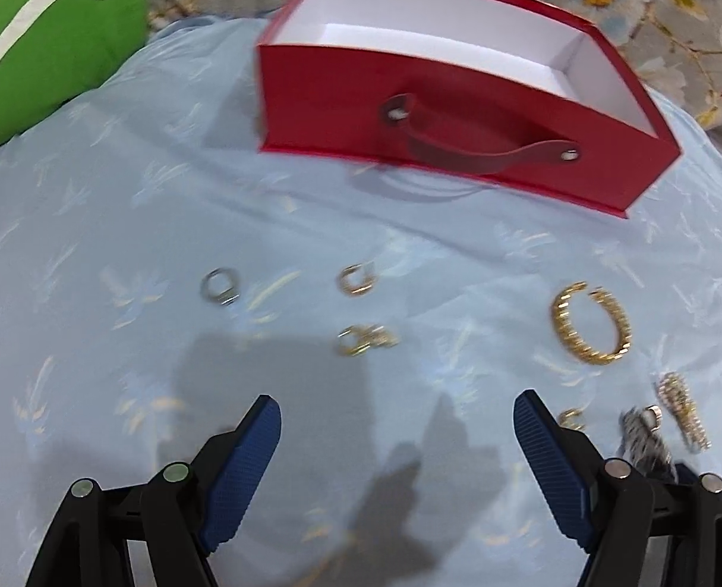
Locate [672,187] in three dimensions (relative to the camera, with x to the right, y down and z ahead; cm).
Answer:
(38.8, -13.7, 32.3)

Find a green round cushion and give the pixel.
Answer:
(32,38)

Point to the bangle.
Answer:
(590, 323)

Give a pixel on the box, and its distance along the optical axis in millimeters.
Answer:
[454, 130], 226 millimeters

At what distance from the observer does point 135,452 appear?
0.460ft

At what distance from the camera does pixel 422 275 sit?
0.680ft

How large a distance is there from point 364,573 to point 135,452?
0.119m

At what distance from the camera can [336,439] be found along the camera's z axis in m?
0.157

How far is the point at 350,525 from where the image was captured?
0.136m

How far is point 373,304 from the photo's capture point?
0.641 feet

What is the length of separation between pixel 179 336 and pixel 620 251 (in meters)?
0.317

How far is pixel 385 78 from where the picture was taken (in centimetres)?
19.7

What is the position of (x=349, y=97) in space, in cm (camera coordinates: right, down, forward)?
(-1.0, -12.7, 21.4)

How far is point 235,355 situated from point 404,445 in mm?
92

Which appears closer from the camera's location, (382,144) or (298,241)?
(298,241)

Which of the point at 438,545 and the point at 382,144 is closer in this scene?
the point at 438,545

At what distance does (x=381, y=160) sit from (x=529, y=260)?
5.07 inches

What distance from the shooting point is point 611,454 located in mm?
156

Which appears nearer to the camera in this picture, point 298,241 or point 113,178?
point 298,241

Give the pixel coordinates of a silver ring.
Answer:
(220, 286)

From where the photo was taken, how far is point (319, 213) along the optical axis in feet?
0.732
